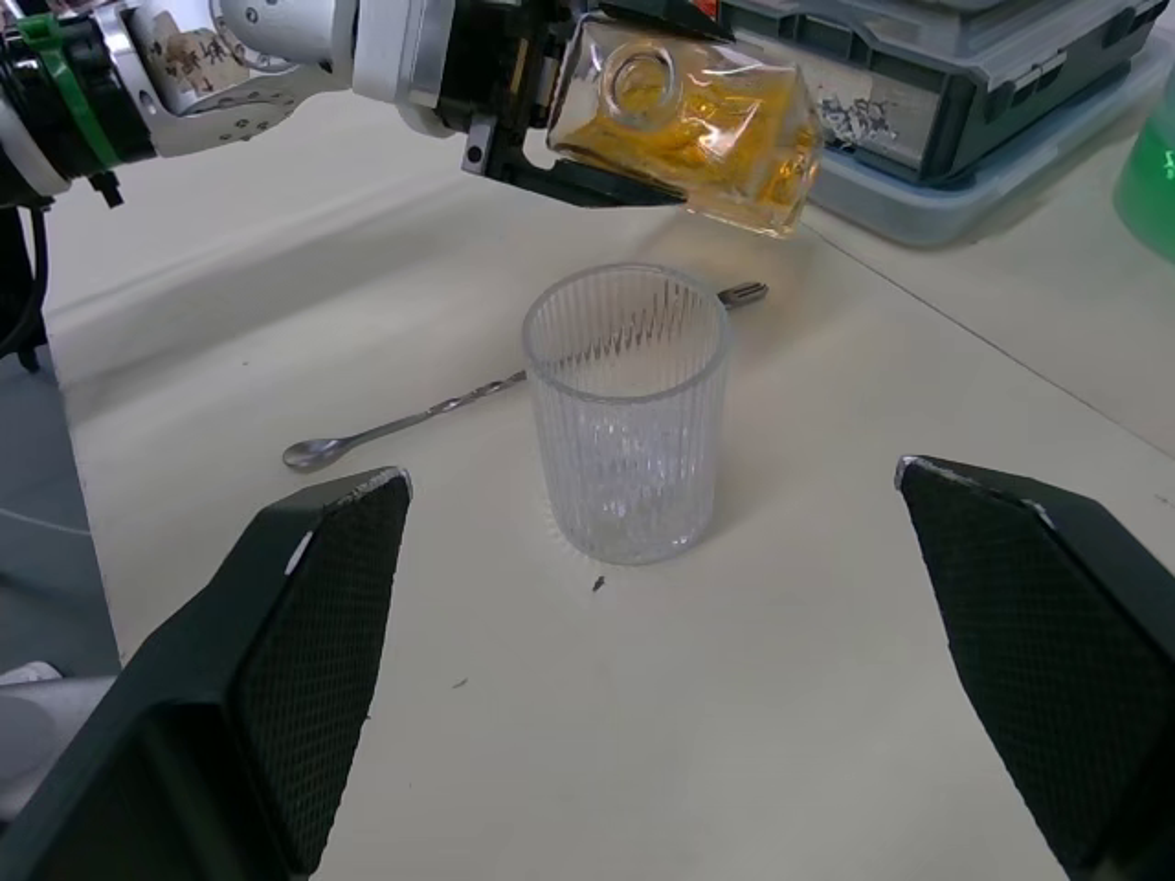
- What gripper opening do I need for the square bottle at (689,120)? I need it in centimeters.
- About 4.8 centimeters across.
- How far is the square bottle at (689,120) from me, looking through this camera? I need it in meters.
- That's 0.236 meters.
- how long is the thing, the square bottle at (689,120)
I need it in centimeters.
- Estimated 8.9 centimeters.
